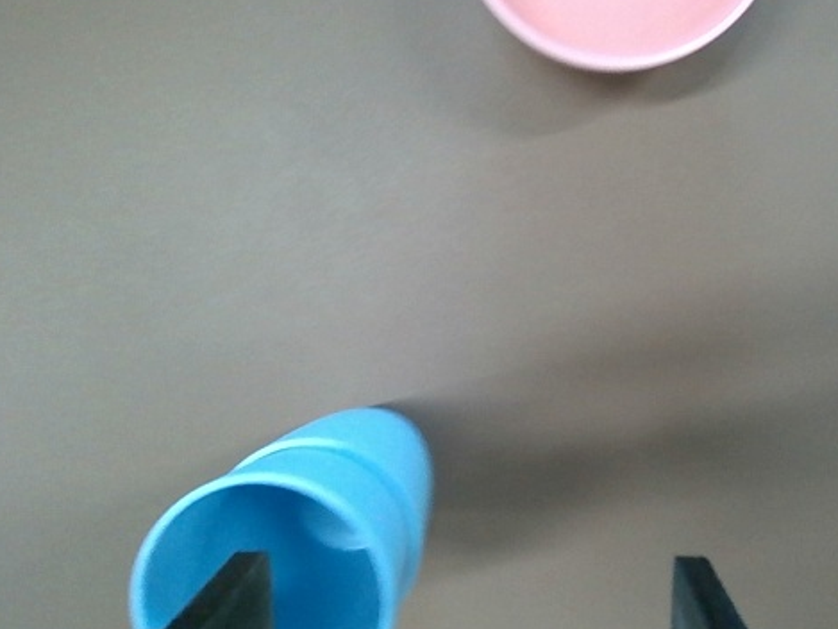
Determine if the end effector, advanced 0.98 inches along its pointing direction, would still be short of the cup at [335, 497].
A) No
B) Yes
B
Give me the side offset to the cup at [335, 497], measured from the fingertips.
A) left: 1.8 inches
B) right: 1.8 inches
A
